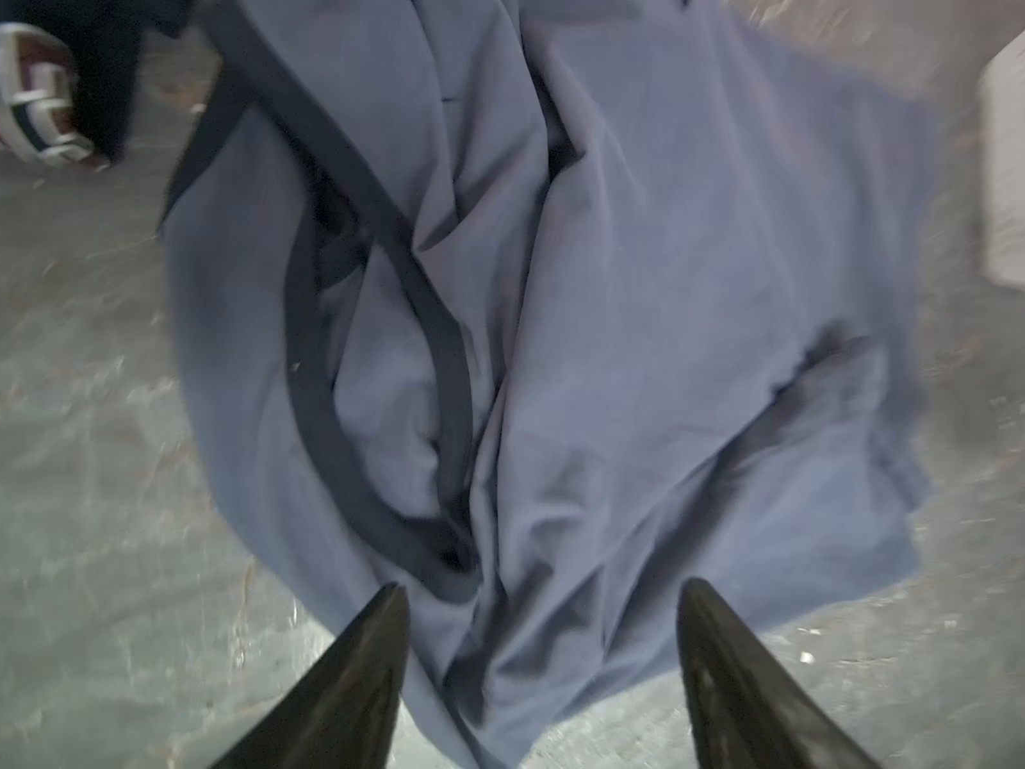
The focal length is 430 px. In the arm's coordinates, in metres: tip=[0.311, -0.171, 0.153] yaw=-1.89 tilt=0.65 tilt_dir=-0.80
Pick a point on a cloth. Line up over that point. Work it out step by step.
Cloth: pixel (593, 188)
Going straight down, the gripper lands at: (450, 505)
Gap right in the picture ≈ 0.080 m
Gap up in the picture ≈ 0.169 m
Picture right, in the arm's axes = (cos(yaw), sin(yaw)) = (cos(-1.89), sin(-1.89)) = (-0.314, -0.949)
Picture up, in the arm's axes = (-sin(yaw), cos(yaw)) = (0.949, -0.314)
Move = gap right × picture right + gap up × picture up = 0.080 × (-0.314, -0.949) + 0.169 × (0.949, -0.314) = (0.135, -0.129) m
New position = tip + move = (0.311, -0.171) + (0.135, -0.129) = (0.446, -0.300) m
Distance to move = √(0.135² + (-0.129)²) = 0.187 m
Already lined up (within 0.02 m)? 0.187 ≥ 0.02, so no
